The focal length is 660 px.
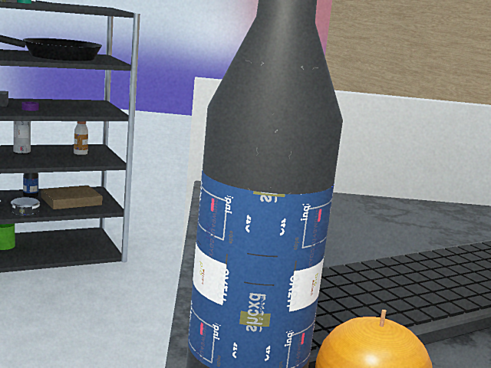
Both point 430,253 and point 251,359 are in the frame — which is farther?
point 430,253

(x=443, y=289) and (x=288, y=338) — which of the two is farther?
(x=443, y=289)

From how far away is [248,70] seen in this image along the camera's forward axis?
34.2 cm

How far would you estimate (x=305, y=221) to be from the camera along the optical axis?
354mm

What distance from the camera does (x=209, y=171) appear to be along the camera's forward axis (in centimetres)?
36.0

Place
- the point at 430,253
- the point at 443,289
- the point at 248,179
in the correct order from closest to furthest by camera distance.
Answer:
the point at 248,179
the point at 443,289
the point at 430,253

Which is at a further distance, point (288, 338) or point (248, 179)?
point (288, 338)

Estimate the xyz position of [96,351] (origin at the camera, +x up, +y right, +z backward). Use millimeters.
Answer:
(-419, -373, -1651)

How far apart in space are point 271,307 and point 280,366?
0.130 feet

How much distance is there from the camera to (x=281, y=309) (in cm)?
36.4

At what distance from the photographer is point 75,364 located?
1586 millimetres

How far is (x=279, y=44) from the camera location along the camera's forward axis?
33.9 centimetres

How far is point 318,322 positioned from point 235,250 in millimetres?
168

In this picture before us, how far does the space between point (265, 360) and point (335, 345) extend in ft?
0.15

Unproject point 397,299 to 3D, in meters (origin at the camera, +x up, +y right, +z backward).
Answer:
(-0.097, 0.128, -0.553)

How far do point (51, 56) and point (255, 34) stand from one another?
5.787 ft

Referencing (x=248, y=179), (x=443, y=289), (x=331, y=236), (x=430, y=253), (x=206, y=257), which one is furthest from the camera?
(x=331, y=236)

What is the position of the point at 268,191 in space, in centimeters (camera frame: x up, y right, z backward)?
(-0.4, 1.2, -34.3)

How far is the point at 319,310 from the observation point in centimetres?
51.5

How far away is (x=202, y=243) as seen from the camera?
37.2 centimetres

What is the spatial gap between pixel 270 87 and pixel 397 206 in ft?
1.87

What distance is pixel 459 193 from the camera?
91.2 cm

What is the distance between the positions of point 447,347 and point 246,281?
233 mm
